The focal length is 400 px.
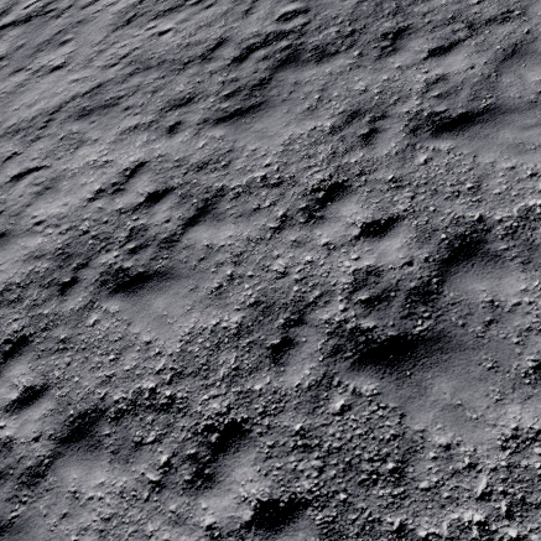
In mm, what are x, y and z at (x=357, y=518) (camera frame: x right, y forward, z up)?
(920, 4022, -2654)

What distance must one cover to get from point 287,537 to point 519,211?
16.8 ft

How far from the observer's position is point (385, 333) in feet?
16.8

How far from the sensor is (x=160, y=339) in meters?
5.75

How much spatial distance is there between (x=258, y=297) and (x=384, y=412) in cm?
233

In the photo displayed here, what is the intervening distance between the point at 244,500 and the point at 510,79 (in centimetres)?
758

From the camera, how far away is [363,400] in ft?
15.4

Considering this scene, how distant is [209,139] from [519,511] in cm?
758

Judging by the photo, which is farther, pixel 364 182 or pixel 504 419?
pixel 364 182

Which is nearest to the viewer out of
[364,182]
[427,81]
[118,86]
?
[364,182]

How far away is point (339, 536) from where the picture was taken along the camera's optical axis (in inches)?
156

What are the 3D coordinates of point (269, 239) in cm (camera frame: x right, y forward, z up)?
(-5, 641, 45)

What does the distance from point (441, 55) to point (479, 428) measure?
6.65 m

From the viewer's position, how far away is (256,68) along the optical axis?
9172mm

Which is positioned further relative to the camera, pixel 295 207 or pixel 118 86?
pixel 118 86

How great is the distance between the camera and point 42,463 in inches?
196

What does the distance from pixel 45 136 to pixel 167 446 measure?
8.76 meters

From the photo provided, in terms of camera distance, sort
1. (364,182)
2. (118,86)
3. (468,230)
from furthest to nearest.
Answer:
1. (118,86)
2. (364,182)
3. (468,230)

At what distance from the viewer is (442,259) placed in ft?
18.3

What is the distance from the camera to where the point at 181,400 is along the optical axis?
5.14 m

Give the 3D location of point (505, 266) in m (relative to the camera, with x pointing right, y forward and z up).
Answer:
(2.95, 5.33, 0.00)

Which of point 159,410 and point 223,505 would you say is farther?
point 159,410

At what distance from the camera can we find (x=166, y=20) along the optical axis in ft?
38.4
